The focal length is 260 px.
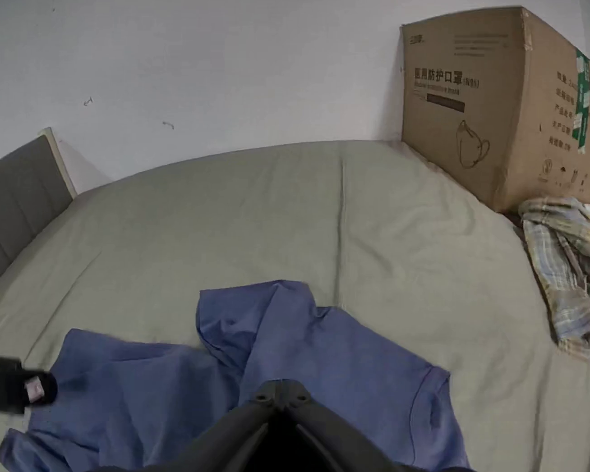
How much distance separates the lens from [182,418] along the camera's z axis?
17.3 cm

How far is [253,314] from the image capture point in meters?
0.281

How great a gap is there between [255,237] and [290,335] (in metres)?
0.217

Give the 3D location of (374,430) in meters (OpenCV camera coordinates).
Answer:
(0.072, 0.164, 0.170)

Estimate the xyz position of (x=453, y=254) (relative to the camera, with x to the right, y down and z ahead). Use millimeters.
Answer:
(259, 21, 369)

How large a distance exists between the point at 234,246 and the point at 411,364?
1.030 ft

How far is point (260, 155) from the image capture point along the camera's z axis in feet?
2.793

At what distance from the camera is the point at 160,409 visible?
0.581 ft

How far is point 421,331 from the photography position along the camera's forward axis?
0.850ft

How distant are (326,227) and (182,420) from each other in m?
0.360

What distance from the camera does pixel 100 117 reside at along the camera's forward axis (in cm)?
79.7

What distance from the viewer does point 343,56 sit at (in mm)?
806

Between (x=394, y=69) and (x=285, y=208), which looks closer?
(x=285, y=208)

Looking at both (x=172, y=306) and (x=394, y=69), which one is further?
(x=394, y=69)

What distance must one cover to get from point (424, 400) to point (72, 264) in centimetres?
67.2

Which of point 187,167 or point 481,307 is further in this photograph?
point 187,167

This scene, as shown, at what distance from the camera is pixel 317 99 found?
896 millimetres

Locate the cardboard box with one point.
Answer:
(505, 109)
